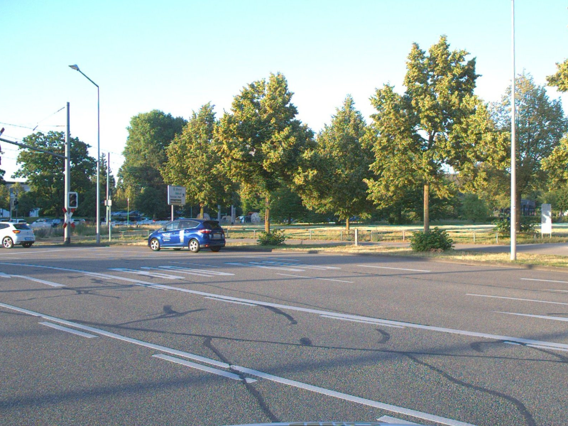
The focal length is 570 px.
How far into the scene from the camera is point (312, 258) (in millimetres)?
23184

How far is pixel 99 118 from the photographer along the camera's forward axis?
36.8 m

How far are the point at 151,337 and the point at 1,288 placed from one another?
7.16 m

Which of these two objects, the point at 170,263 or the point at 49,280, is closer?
the point at 49,280

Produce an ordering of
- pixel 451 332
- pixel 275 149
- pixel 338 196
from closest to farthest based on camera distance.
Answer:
1. pixel 451 332
2. pixel 275 149
3. pixel 338 196

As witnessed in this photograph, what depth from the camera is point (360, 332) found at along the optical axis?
7.96 metres

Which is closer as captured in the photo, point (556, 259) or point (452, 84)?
point (556, 259)

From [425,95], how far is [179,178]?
2384 centimetres

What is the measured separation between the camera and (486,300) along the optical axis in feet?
36.7

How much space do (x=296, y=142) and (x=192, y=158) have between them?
642 inches

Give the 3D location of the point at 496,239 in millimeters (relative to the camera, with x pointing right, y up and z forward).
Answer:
(12214, -1456, 32515)

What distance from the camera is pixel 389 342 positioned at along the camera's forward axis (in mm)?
7425

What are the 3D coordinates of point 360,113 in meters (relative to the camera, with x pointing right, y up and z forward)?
(5.28, 6.60, 39.58)

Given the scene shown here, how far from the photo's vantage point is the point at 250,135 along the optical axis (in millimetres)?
31302

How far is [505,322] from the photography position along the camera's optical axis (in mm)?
8877

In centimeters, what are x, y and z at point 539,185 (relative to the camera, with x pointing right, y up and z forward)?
(1406, 146, 3107)

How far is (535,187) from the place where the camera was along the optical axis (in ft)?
104

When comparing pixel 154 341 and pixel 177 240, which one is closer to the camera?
pixel 154 341

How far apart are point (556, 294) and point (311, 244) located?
21956 mm

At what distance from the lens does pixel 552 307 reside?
10286mm

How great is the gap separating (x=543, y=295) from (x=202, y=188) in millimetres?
34166

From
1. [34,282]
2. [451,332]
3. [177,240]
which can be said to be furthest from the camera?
[177,240]

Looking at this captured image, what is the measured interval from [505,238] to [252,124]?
51.0ft
